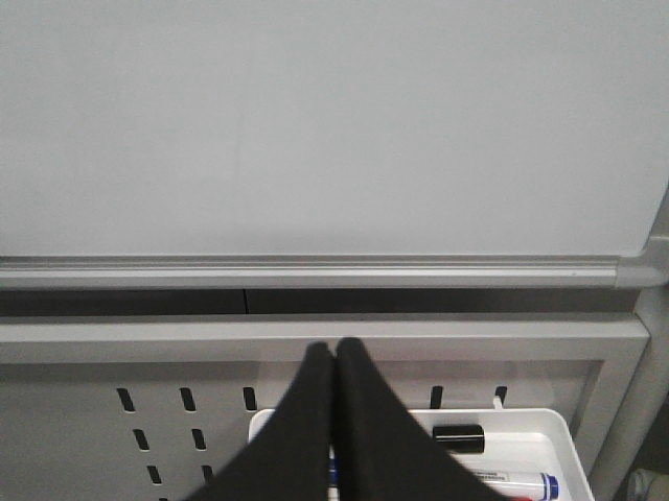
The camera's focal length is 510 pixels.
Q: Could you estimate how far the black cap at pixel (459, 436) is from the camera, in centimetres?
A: It's 37.8 centimetres away.
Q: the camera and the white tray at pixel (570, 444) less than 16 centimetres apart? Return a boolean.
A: False
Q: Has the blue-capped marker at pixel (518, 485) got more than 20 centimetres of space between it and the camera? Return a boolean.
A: True
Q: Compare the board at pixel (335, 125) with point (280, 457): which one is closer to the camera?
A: Point (280, 457) is closer to the camera.
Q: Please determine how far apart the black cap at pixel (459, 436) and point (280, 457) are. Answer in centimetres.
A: roughly 34.2 centimetres
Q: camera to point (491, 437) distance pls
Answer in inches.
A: Depth: 15.5 inches.
